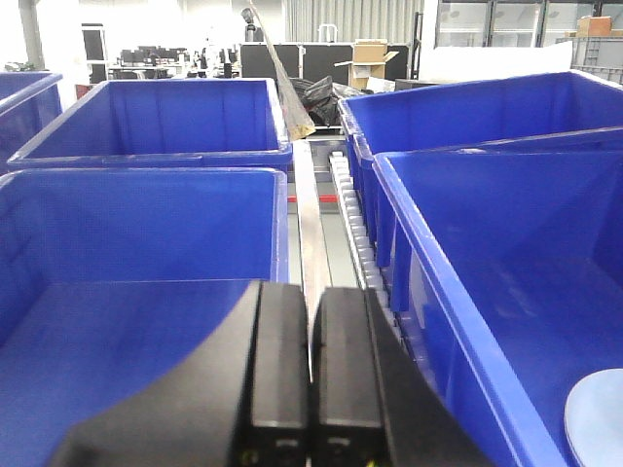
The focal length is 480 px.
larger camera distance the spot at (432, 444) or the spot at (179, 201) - The spot at (179, 201)
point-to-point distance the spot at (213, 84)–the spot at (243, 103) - 7.5 cm
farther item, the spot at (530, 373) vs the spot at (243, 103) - The spot at (243, 103)
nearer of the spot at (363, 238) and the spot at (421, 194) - The spot at (421, 194)
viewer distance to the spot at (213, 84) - 102.6 cm
